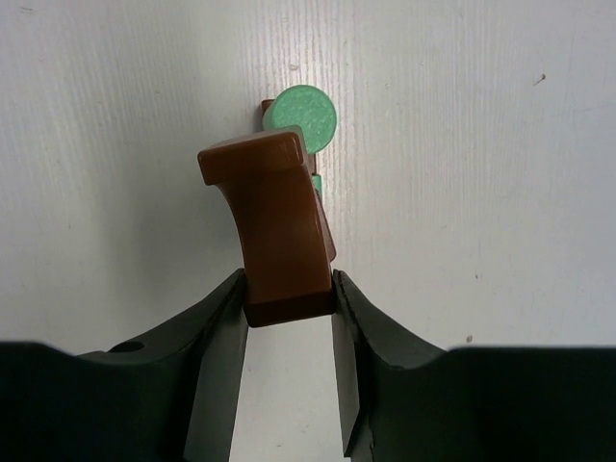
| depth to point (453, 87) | 26 centimeters. |
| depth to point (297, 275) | 13 centimeters. |
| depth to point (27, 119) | 22 centimeters. |
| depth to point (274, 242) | 13 centimeters. |
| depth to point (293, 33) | 23 centimeters. |
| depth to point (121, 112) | 23 centimeters. |
